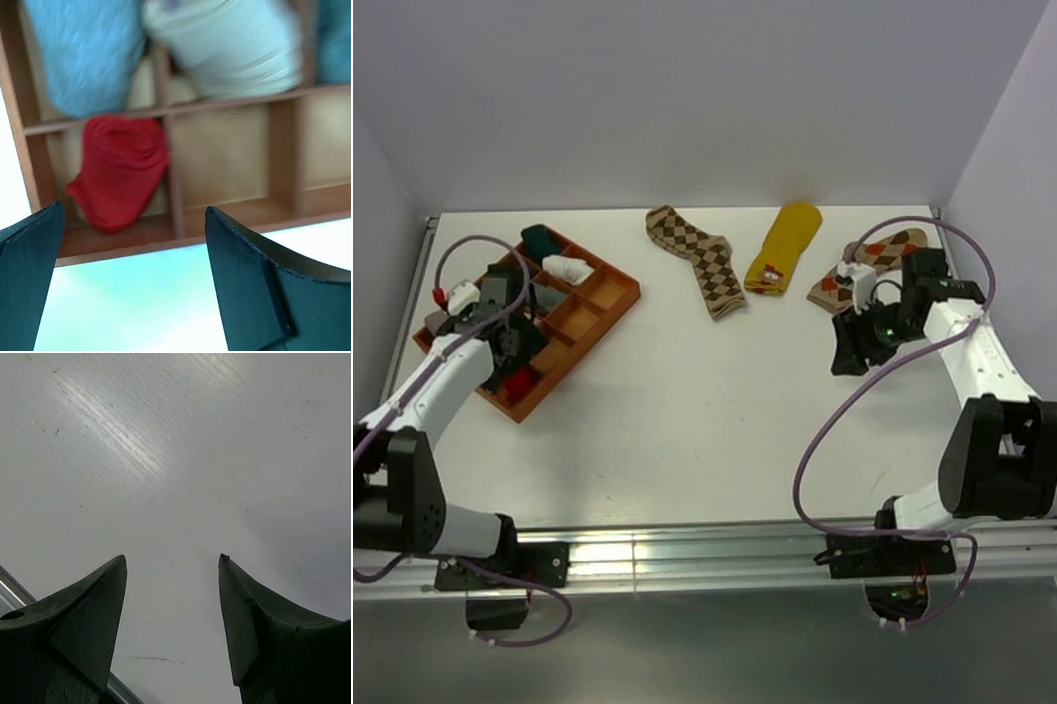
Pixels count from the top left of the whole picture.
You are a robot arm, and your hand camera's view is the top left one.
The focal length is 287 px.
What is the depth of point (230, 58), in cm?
15.4
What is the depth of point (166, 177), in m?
0.21
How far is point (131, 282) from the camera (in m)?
0.25
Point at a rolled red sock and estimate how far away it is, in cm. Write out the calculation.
Location: (121, 170)
Opposite edges: (81, 161), (157, 184)
Size in the image = √((157 − 81)² + (184 − 161)²) = 79 px
Real size ≈ 5.1 cm
Depth = focal length × real size / size in the image = 287 × 5.1 / 79 = 18.5 cm
